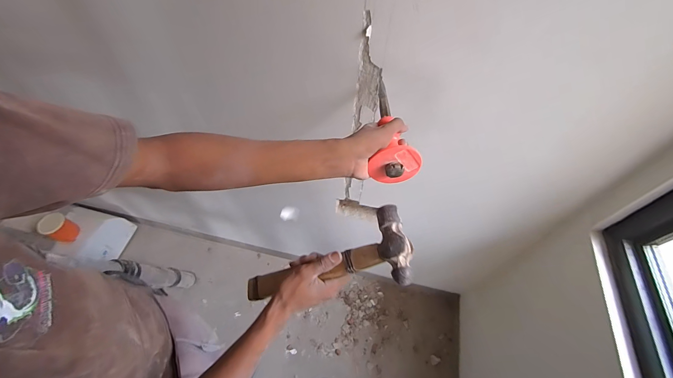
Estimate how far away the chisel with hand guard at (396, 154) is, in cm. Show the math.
Edge pixels: (382, 78), (369, 176)
Actual size parallel to the image plane ≈ 16.0 cm
Size in the image = √((382 − 369)² + (176 − 78)²) = 99 px
Focal length ≈ 300 px
Depth = focal length × actual size ÷ size in the image = 300 × 16.0 ÷ 99 = 48.5 cm
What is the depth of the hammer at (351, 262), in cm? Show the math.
Edge pixels: (248, 279), (410, 262)
Actual size parallel to the image plane ≈ 25.4 cm
Size in the image = √((410 − 248)² + (279 − 262)²) = 163 px
Depth = focal length × actual size ÷ size in the image = 300 × 25.4 ÷ 163 = 46.7 cm
